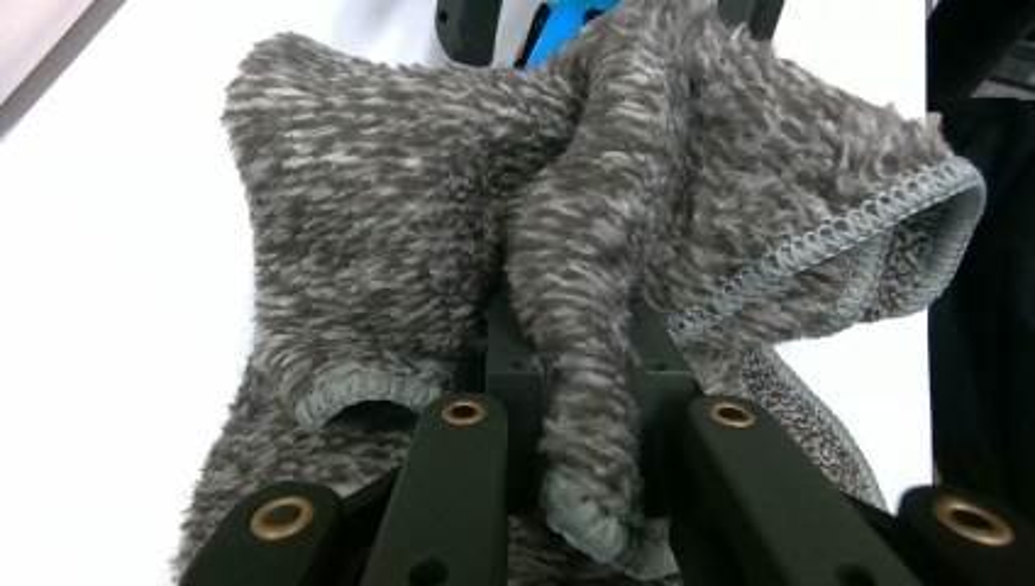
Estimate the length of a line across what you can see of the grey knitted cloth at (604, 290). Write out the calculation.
Real span ≈ 12.2 cm
Edge pixels: (257, 273), (920, 307)
Span in the image = √((920 - 257)² + (307 - 273)²) = 664 px
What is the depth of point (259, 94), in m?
0.09
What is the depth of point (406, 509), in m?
0.06
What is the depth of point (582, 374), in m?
0.08
